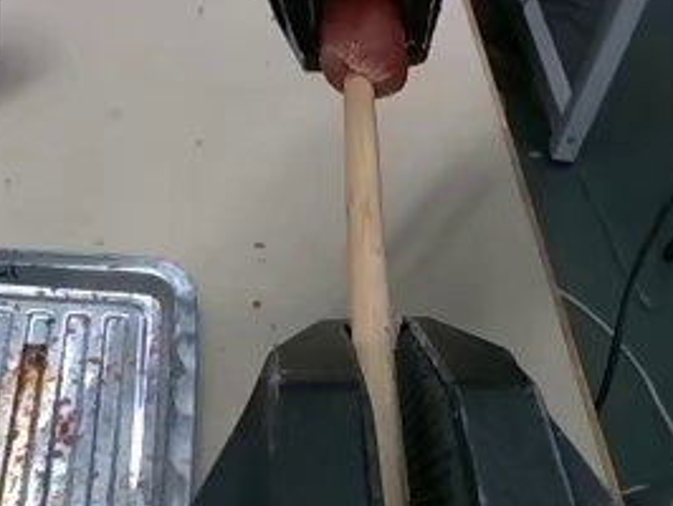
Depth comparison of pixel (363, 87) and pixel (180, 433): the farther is pixel (180, 433).
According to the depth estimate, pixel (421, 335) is 9.0 cm from the camera.
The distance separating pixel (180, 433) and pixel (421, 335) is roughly 22.8 cm.
